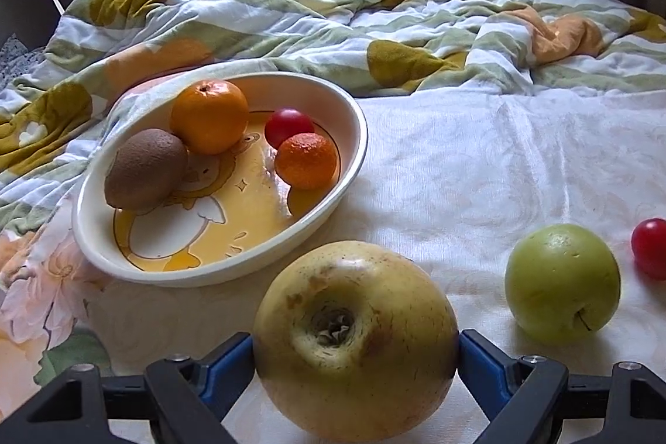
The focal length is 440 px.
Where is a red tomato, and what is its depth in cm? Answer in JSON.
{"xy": [656, 244], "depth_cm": 18.9}
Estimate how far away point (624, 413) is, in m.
0.07
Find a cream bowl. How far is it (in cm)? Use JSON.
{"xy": [334, 112], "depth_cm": 28.3}
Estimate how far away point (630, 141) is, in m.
0.27
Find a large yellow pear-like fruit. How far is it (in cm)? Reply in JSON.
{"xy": [354, 338], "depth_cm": 11.7}
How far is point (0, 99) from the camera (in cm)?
73.0
